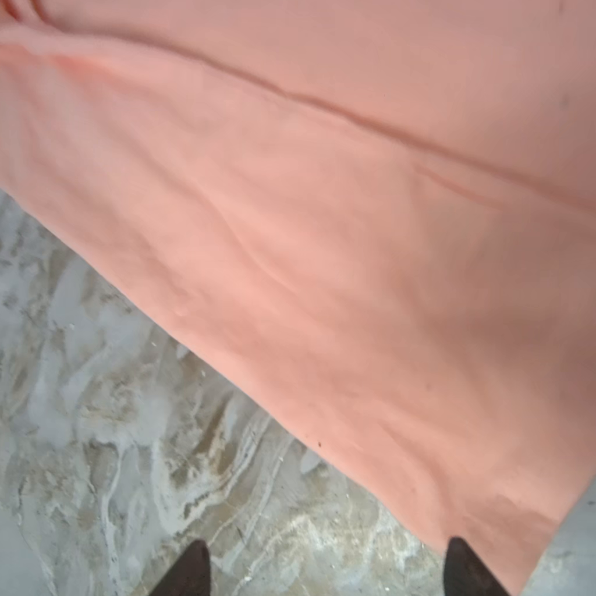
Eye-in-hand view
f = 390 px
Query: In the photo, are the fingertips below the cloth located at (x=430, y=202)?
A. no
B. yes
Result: B
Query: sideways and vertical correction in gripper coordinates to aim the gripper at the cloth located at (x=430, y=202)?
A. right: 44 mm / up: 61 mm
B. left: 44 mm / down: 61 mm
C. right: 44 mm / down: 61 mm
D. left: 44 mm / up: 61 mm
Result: A
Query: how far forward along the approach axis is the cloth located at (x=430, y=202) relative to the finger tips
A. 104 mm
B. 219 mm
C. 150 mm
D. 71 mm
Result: A
